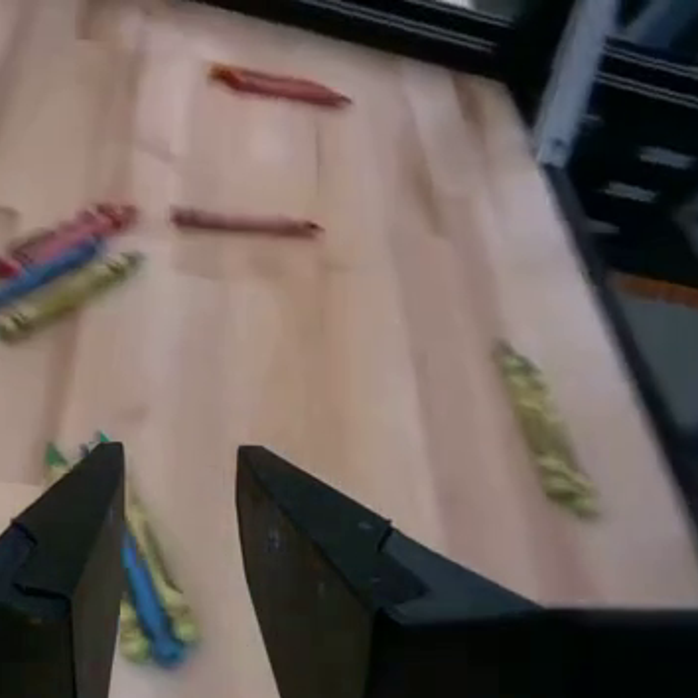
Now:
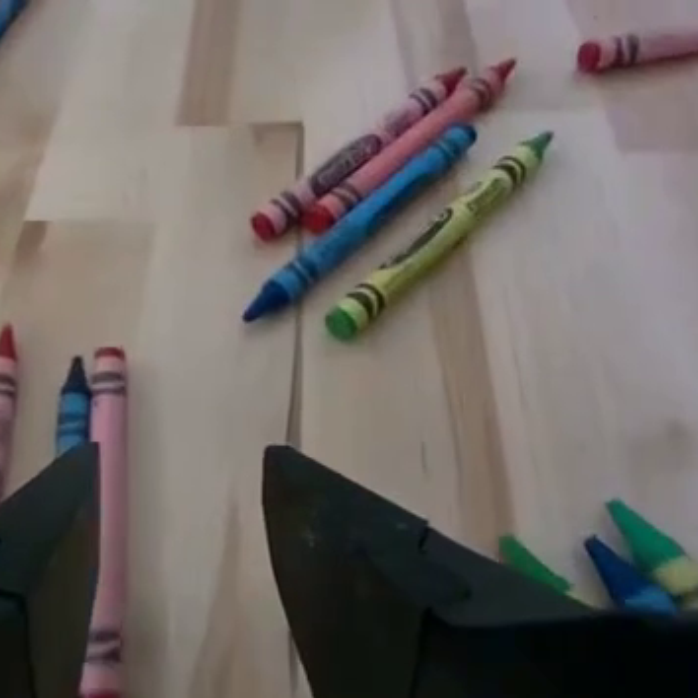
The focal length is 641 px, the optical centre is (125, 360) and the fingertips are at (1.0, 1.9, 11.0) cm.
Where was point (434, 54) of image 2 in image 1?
[103, 189]
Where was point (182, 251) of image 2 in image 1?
out of view
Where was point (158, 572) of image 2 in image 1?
out of view
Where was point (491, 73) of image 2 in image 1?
[123, 210]
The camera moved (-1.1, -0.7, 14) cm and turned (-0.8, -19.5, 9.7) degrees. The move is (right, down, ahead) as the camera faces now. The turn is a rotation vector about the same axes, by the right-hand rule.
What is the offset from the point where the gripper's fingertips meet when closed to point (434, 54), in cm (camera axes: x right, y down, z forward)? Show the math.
In image 1: (103, 189)
Lens distortion: small
Corrected for the turn = (103, 189) rotated by (0.8, 19.5, -9.7) degrees = (295, 160)
Shift in x = 295 - 434 = -139 px
Pixels from centre = 295 - 125 = 170 px
Depth = (focal length · move right - pixels from centre · move ahead) / shift = (641 · (-1.1) - 170 · 14) / (-139) = (-705.1 - 2380) / (-139) = -3085.1 / (-139) = 22.2 cm
Right of the camera ≈ 10.8 cm
Down from the camera ≈ -10.8 cm
From the fingertips = (right, down, depth) - fingertips = (10.8, -10.8, 22.2) - (1.0, 1.9, 11.0) = (9.8, -12.7, 11.2) cm
Between the fingers? no
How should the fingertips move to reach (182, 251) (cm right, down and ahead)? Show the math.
In image 1: out of view, so can't triangulate
Depth ≈ 18.8 cm
Right of the camera = (x - centre x) · depth / focal length = (182 - 125) · 18.8 / 641 = 1.7 cm
Down from the camera = (y - centre y) · depth / focal length = (251 - 360) · 18.8 / 641 = -3.2 cm
From the fingertips = (right, down, depth) - fingertips = (1.7, -3.2, 18.8) - (1.0, 1.9, 11.0) = (0.7, -5.1, 7.8) cm
Between the fingers? no
